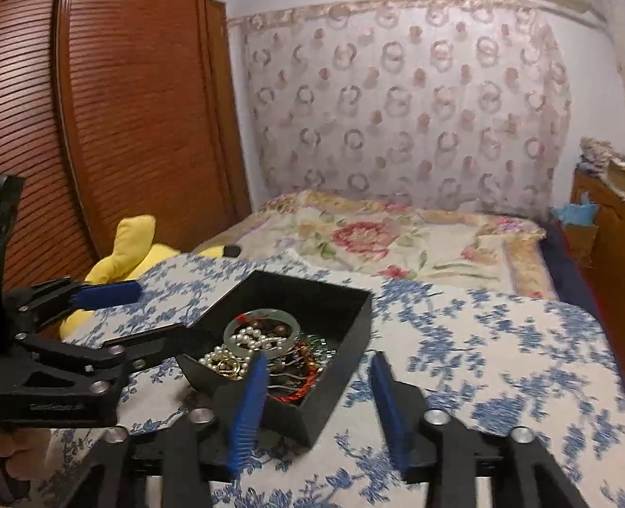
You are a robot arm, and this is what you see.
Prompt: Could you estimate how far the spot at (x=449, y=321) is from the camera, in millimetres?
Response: 283

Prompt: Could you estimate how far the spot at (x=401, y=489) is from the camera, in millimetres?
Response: 142

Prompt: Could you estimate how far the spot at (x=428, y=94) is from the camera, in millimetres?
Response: 1643

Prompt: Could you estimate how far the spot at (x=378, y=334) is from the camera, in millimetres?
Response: 282

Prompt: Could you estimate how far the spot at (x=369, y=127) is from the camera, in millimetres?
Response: 1895

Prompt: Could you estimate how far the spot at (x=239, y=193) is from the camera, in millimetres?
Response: 1506

